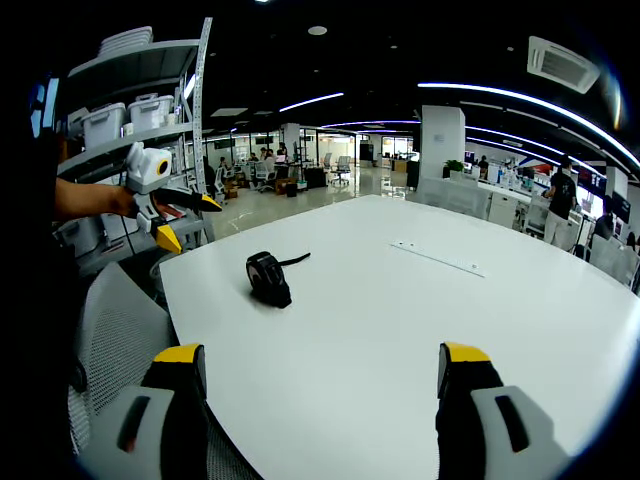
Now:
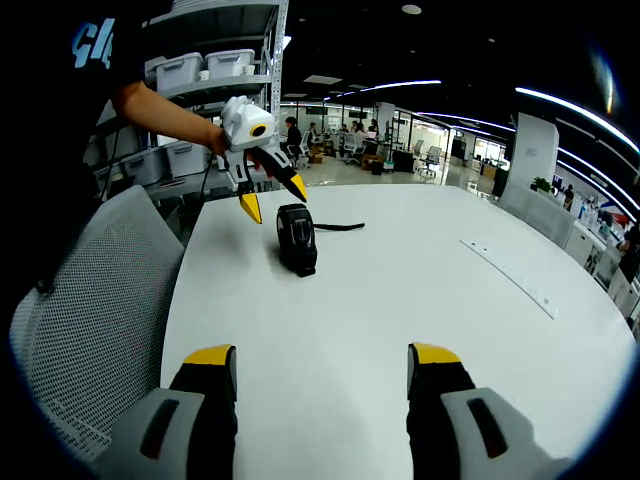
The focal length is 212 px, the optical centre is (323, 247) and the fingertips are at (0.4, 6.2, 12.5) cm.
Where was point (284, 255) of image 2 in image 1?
[262, 295]
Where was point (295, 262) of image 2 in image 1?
[274, 298]
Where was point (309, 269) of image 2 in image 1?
[287, 301]
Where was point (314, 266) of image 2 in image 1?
[290, 297]
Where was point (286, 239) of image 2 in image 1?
[262, 282]
